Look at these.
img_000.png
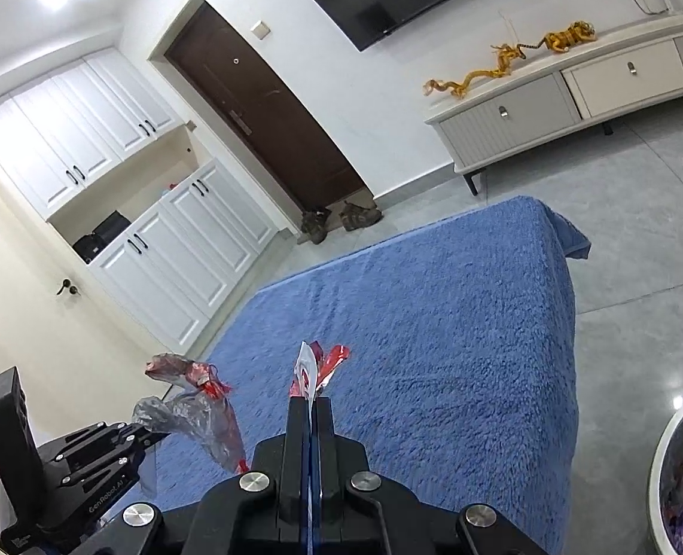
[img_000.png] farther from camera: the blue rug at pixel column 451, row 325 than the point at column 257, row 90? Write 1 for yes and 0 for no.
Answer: 0
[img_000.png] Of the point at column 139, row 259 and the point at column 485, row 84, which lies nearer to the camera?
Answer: The point at column 485, row 84
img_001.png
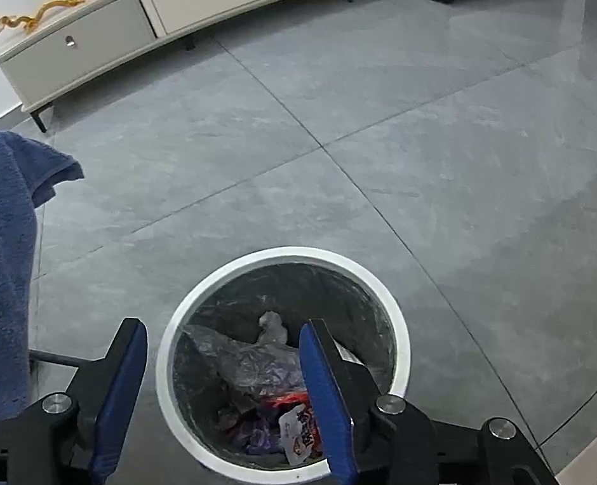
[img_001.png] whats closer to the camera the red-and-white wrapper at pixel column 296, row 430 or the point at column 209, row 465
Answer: The point at column 209, row 465
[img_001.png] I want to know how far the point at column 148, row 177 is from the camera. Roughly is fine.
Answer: 990 mm
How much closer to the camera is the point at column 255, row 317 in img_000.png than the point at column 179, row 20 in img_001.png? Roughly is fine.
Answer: 636 mm
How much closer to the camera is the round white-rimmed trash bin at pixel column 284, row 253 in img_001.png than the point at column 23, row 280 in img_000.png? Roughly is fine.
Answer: 1145 mm
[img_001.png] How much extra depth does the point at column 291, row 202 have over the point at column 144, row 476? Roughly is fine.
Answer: 325 mm
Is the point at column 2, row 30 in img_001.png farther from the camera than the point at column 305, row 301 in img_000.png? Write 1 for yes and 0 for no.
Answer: 1
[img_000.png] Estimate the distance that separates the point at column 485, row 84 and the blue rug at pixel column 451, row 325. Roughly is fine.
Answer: 1444 mm
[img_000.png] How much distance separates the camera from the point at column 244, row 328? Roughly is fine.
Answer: 680 mm
